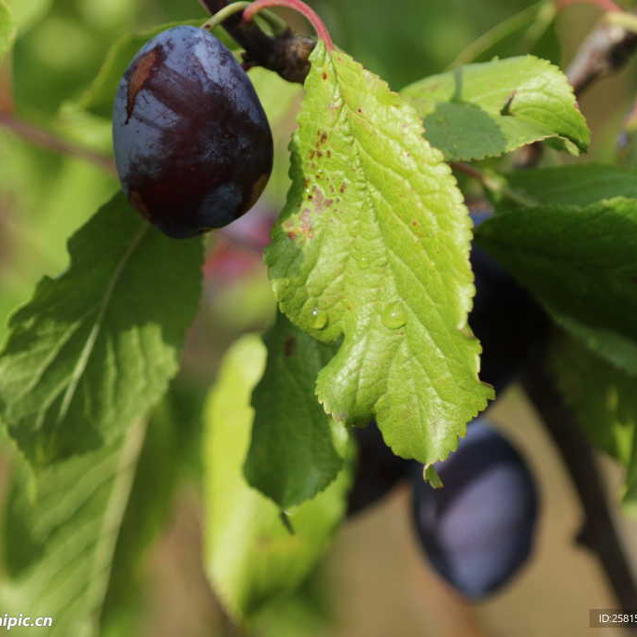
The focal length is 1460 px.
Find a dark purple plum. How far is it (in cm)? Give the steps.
Position in the image: (189, 133)
Edges: (176, 27), (203, 231)
Apparent size = √((203 - 176)² + (231 - 27)²) = 206 px
Real size ≈ 3.7 cm
Depth = focal length · real size / apparent size = 1460 · 3.7 / 206 = 26.2 cm
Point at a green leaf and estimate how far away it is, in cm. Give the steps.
Position in the image: (378, 263)
Edges: (321, 45), (423, 461)
Apparent size = √((423 - 321)² + (461 - 45)²) = 428 px
Real size ≈ 7.6 cm
Depth = focal length · real size / apparent size = 1460 · 7.6 / 428 = 25.9 cm
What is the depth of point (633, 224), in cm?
28.7
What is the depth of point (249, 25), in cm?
27.8
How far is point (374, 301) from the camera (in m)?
0.258
